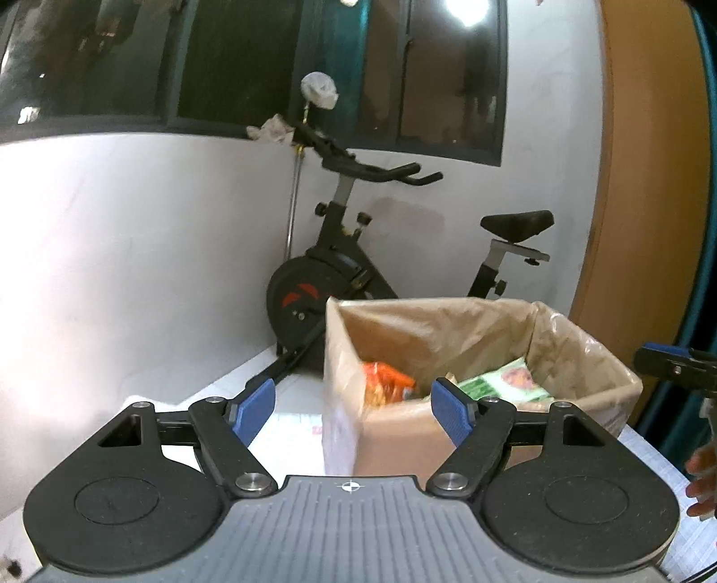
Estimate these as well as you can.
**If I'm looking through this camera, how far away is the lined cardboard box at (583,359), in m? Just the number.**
0.31

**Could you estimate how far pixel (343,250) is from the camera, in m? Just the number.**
1.21

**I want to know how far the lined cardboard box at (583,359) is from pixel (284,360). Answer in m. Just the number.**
1.27

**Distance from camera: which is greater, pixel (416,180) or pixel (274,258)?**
pixel (274,258)

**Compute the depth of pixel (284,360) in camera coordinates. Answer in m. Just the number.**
1.44

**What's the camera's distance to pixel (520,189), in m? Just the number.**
1.09

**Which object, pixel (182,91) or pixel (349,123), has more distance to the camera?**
pixel (349,123)

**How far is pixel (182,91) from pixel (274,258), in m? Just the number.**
0.84

